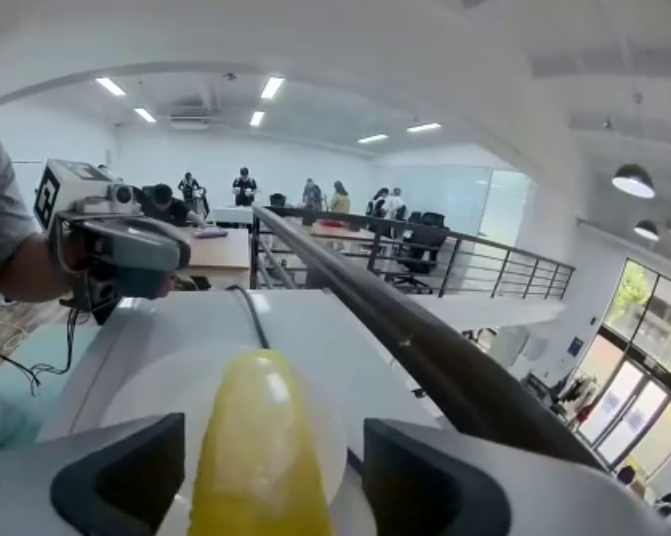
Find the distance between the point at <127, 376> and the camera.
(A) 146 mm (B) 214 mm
A
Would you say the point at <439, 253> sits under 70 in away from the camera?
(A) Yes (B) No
B
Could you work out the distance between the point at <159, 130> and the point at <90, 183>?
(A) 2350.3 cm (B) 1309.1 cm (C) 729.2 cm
C
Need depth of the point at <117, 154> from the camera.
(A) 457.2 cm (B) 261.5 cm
A
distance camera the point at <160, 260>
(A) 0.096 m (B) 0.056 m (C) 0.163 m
C
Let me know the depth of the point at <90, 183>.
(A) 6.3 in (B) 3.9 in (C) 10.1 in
A
